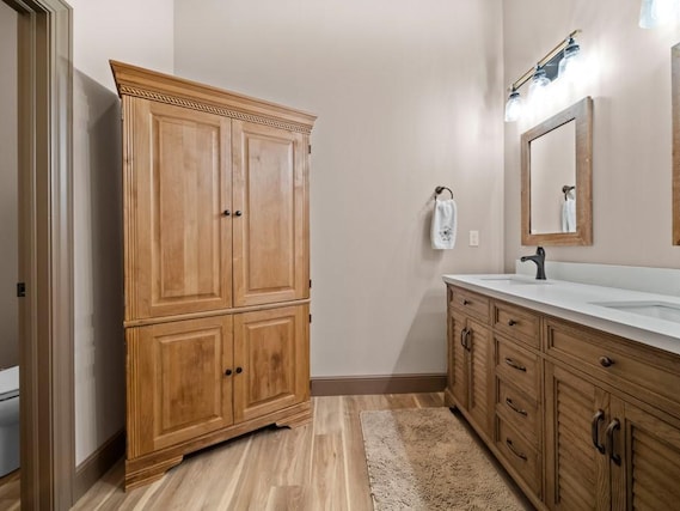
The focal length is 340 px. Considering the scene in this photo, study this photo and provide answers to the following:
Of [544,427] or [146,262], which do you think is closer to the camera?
[544,427]

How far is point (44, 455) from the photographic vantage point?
51.4 inches

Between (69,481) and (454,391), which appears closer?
(69,481)

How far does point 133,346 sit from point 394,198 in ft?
5.90

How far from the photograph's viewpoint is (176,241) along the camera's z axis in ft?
5.22

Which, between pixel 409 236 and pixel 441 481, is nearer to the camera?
pixel 441 481

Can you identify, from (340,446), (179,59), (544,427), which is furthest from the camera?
(179,59)

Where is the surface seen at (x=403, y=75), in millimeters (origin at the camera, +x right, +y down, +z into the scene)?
(448, -1274, 2412)

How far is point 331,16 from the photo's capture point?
237 cm

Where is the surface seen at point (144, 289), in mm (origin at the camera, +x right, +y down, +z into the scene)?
(-881, 150, 1505)

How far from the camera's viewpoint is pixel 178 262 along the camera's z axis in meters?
1.60

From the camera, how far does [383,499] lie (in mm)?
1397

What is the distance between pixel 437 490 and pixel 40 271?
6.10 ft

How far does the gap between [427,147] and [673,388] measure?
6.50ft

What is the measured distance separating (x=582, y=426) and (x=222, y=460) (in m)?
1.56

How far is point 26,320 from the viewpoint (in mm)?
1301

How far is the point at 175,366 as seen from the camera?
160 cm

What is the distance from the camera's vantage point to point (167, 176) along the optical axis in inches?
61.8

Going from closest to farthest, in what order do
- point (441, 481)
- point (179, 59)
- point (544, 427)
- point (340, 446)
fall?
point (544, 427) → point (441, 481) → point (340, 446) → point (179, 59)

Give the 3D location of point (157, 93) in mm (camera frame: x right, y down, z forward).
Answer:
(-834, -735, 1527)

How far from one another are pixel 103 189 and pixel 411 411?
2150 millimetres

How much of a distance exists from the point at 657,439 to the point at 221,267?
5.50ft

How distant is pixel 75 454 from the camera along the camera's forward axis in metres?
1.44
